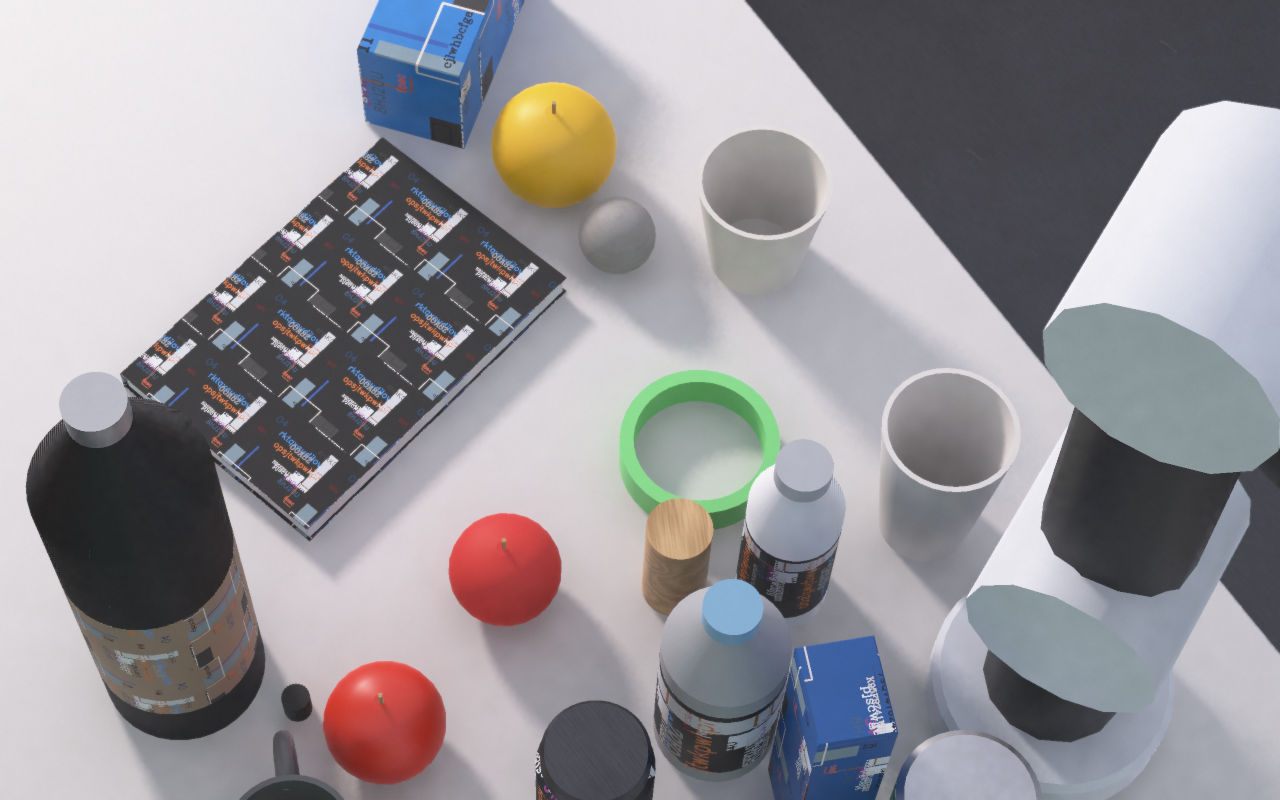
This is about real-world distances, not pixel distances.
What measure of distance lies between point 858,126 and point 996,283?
0.21 metres

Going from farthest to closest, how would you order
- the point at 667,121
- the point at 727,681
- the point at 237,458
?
the point at 667,121
the point at 237,458
the point at 727,681

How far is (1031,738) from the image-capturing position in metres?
1.34

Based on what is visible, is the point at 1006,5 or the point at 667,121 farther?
the point at 1006,5

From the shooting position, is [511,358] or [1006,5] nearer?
[511,358]

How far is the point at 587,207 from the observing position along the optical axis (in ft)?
5.00

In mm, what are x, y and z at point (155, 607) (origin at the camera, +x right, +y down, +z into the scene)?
(-233, 100, 1201)

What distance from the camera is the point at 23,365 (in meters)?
1.46

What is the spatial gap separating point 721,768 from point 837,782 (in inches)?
4.47

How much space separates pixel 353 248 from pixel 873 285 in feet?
1.02

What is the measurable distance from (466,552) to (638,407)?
0.14 m

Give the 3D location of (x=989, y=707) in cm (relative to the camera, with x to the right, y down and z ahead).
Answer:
(18.8, 16.5, 134.4)

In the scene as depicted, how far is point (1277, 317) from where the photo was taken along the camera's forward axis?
3.092ft

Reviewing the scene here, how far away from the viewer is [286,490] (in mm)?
1412

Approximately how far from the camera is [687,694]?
4.132ft

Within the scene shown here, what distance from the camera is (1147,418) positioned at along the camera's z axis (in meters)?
0.99

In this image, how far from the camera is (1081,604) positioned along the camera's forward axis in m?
1.16
